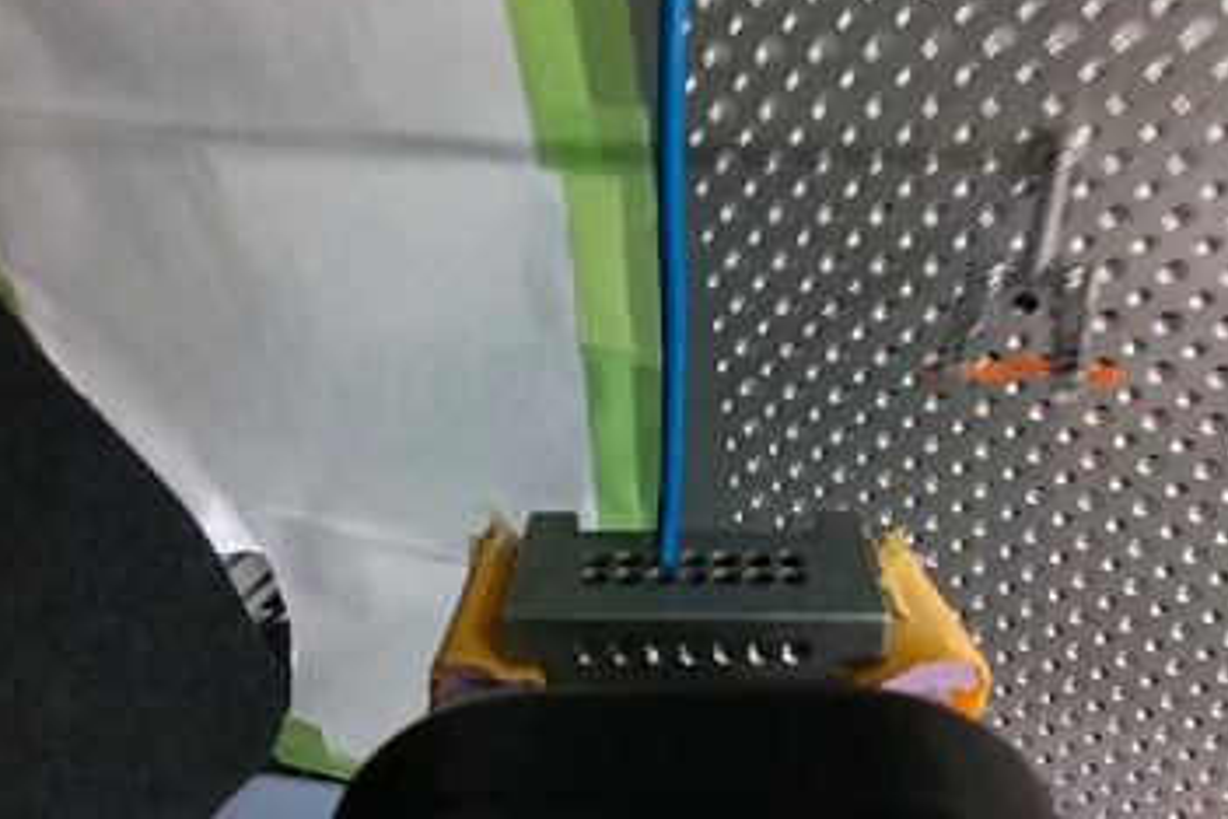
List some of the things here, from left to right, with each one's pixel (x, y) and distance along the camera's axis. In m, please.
- green tape: [302, 747]; 0.762 m
- metal bracket: [998, 288]; 0.394 m

